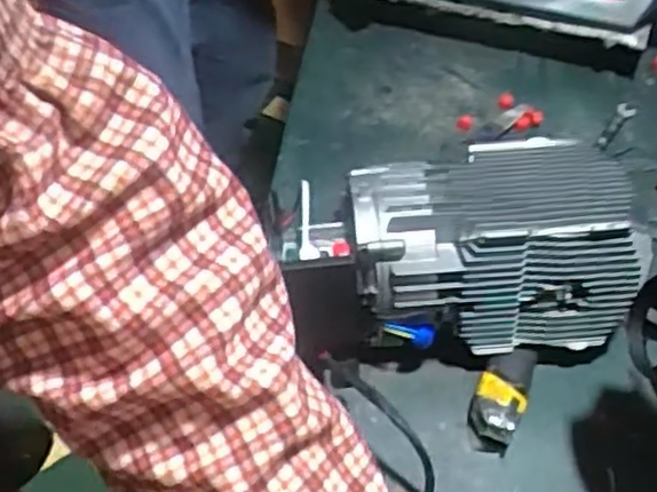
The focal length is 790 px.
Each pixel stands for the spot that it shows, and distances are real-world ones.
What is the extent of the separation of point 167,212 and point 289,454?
0.297ft

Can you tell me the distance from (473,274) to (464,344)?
75mm

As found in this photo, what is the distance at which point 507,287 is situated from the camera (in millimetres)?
579

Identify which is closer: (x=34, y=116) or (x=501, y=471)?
(x=34, y=116)

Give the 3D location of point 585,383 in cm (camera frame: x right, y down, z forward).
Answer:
(20.5, 11.0, 62.5)

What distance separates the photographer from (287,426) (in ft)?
0.859

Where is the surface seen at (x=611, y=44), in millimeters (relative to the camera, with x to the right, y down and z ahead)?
(298, -212, 834)

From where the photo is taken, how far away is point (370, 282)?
1.909 feet

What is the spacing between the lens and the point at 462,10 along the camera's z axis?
86.0 centimetres

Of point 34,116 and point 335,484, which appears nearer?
point 34,116

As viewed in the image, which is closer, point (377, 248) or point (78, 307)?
point (78, 307)

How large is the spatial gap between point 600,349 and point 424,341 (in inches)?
5.93

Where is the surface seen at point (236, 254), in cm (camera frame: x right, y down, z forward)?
(-3.2, 0.3, 27.3)

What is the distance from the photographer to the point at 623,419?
1.980 feet

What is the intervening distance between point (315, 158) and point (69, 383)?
1.838ft

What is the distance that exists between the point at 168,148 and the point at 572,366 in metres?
0.473

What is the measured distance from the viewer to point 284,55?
171.8 cm

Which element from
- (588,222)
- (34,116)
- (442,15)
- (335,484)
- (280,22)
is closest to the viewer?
(34,116)

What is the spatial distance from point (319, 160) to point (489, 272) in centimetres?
27.9

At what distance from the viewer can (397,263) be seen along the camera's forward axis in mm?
568

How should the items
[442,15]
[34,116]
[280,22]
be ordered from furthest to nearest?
[280,22] > [442,15] > [34,116]

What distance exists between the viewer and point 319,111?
2.750 feet

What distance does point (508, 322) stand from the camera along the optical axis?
59.9 centimetres
